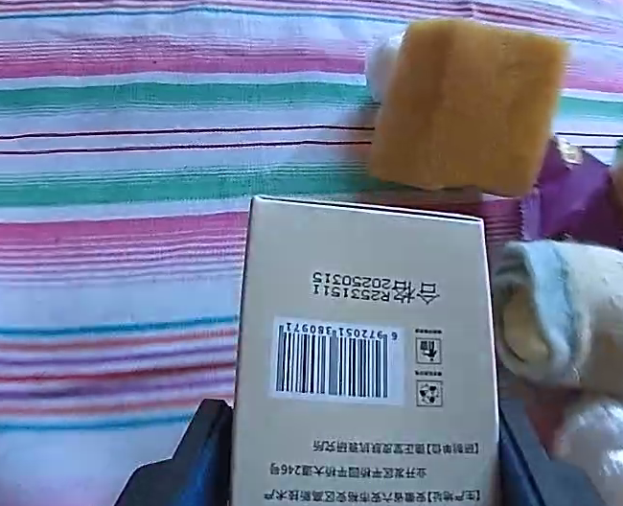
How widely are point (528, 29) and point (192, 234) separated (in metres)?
0.238

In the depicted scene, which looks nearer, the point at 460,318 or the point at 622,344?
the point at 460,318

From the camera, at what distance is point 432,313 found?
0.117 metres

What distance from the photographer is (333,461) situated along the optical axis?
0.337 ft

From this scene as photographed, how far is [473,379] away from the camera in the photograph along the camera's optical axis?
11.2 cm

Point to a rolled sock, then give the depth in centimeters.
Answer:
[591,318], 17.4 centimeters

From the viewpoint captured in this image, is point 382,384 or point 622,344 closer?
point 382,384

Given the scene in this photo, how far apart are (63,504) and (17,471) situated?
1.6cm

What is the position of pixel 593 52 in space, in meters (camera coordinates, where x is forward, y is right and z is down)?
(0.320, 0.173, -0.125)

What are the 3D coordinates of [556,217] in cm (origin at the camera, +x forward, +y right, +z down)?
(21.8, 9.6, -1.4)

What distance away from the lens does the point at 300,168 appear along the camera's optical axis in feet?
0.741

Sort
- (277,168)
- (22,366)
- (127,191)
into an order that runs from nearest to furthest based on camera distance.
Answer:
(22,366) → (127,191) → (277,168)

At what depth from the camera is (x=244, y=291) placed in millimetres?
116

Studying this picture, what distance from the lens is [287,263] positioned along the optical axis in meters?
0.119

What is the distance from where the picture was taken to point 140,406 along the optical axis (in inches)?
6.61

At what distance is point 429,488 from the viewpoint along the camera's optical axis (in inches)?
4.00

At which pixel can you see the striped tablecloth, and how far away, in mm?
(84, 122), 213 mm

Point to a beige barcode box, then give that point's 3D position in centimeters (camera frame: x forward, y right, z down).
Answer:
(365,448), at (10.4, 1.0, 3.6)

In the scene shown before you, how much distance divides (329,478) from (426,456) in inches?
0.74
